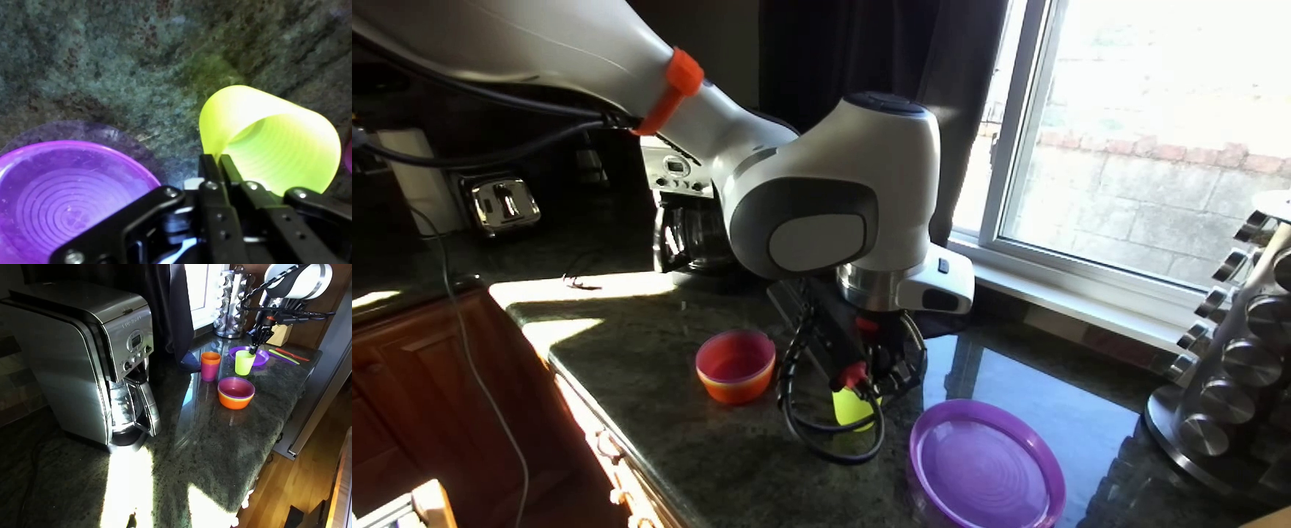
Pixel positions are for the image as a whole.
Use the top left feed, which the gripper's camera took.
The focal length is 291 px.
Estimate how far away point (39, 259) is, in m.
0.299
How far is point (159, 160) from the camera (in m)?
0.267
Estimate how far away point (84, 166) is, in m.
0.258
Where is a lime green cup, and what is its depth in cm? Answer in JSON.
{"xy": [282, 155], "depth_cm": 21.1}
